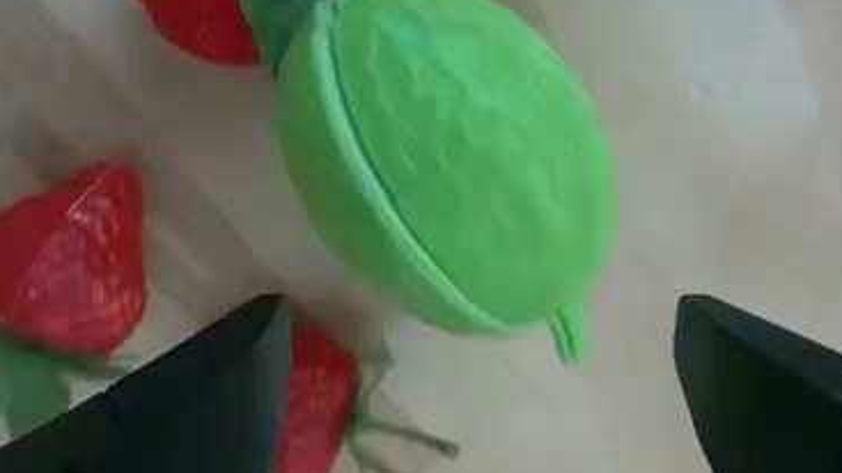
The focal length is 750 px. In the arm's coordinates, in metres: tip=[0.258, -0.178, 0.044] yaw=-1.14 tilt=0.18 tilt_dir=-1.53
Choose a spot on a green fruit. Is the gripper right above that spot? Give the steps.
Green fruit: pixel (443, 136)
Going straight down, the gripper lands at: (487, 285)
Gap right in the image: about -0.006 m
Gap up in the image: about 0.025 m
Image right, in the arm's axes = (cos(yaw), sin(yaw)) = (cos(-1.14), sin(-1.14)) = (0.418, -0.909)
Image up, in the arm's axes = (-sin(yaw), cos(yaw)) = (0.909, 0.418)
Move = gap right * image right + gap up * image up = -0.006 * (0.418, -0.909) + 0.025 * (0.909, 0.418) = (0.020, 0.016) m
Target = tip + move = (0.258, -0.178) + (0.020, 0.016) = (0.278, -0.162) m
Distance to move = sqrt(0.020^2 + 0.016^2) = 0.026 m
Lined up (within 0.02 m)? 0.026 >= 0.02, so no
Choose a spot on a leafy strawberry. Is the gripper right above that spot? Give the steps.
Leafy strawberry: pixel (326, 416)
Going straight down, the gripper lands at: (487, 285)
Gap right in the image: about -0.027 m
Gap up in the image: about -0.037 m
Image right, in the arm's axes = (cos(yaw), sin(yaw)) = (cos(-1.14), sin(-1.14)) = (0.418, -0.909)
Image up, in the arm's axes = (-sin(yaw), cos(yaw)) = (0.909, 0.418)
Move = gap right * image right + gap up * image up = -0.027 * (0.418, -0.909) + (-0.037) * (0.909, 0.418) = (-0.045, 0.009) m
Target = tip + move = (0.258, -0.178) + (-0.045, 0.009) = (0.213, -0.169) m
Distance to move = sqrt((-0.045)^2 + 0.009^2) = 0.046 m
Lined up (within 0.02 m)? 0.046 >= 0.02, so no
